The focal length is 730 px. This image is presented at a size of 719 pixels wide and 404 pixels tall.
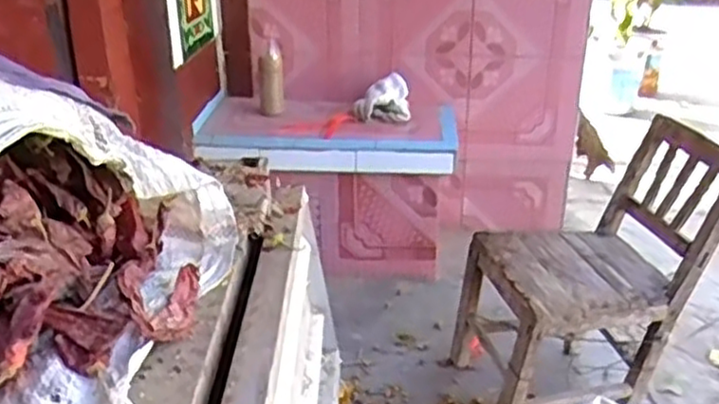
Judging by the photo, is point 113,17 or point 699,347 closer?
point 113,17

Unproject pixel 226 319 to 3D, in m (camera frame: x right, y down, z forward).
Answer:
(-0.127, 0.112, 0.695)

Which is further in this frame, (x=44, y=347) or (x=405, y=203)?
(x=405, y=203)

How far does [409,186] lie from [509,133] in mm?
341

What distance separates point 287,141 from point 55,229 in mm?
1067

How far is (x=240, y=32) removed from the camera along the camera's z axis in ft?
6.16

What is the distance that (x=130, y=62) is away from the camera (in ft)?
5.12

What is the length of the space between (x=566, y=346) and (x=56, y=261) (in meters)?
1.19

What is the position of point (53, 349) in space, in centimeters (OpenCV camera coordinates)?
(-23.9, 11.5, 56.9)

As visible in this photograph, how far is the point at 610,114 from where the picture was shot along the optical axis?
9.172 ft

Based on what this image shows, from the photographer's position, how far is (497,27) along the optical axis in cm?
171.2

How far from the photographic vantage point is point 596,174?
233.0 cm

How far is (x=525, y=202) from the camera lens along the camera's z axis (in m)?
2.00

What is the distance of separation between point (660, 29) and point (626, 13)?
0.422ft

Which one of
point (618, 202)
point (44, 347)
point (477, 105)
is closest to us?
point (44, 347)

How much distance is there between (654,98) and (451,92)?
1199mm

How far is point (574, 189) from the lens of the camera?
7.343ft

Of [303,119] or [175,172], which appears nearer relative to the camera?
[175,172]

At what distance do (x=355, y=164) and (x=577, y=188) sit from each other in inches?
33.93

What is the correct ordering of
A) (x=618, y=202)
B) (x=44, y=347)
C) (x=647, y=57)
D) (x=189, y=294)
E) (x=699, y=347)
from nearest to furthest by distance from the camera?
(x=44, y=347)
(x=189, y=294)
(x=618, y=202)
(x=699, y=347)
(x=647, y=57)

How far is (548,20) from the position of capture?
165.8 centimetres

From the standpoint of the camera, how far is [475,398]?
150.1 centimetres

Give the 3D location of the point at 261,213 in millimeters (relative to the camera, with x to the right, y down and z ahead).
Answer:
(-120, 14, 890)
